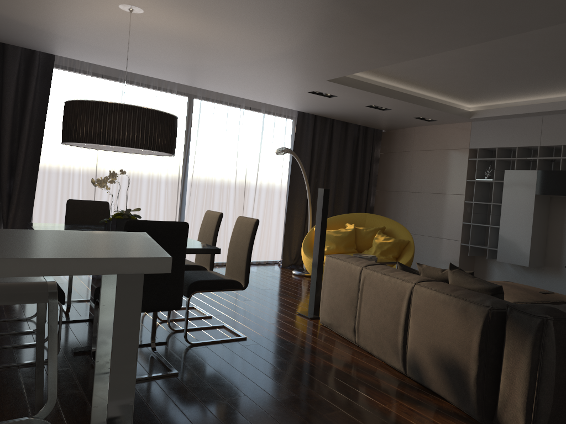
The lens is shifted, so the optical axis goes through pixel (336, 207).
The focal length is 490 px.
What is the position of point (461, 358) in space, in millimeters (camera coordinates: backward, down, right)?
(-2793, 868, 719)

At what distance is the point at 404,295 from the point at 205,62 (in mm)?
3346

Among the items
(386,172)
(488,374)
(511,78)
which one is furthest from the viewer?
(386,172)

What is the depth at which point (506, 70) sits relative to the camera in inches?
204

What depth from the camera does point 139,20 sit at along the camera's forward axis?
3972 mm

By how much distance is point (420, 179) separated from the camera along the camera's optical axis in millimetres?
8031

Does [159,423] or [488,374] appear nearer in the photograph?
[159,423]

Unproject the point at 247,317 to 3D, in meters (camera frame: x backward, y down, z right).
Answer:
(-4.57, 1.03, -0.84)

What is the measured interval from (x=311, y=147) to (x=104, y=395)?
21.1ft

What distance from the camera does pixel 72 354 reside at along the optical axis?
3241mm

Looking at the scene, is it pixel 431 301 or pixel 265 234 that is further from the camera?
pixel 265 234

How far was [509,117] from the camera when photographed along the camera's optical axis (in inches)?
264

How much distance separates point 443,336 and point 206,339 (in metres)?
1.88

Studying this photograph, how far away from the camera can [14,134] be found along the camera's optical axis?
5.45 m

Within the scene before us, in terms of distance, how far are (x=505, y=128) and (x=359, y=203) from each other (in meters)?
3.08

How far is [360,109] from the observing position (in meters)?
7.07

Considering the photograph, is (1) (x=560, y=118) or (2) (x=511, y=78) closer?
(2) (x=511, y=78)

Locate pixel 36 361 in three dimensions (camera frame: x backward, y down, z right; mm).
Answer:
(-2003, 638, -1235)

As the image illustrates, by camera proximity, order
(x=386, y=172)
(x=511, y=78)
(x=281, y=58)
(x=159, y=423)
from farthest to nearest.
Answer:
(x=386, y=172) > (x=511, y=78) > (x=281, y=58) > (x=159, y=423)

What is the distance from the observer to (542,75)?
522 centimetres

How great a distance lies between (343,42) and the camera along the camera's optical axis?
4103mm

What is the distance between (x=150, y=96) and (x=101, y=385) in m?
5.52

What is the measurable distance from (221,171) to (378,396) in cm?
505
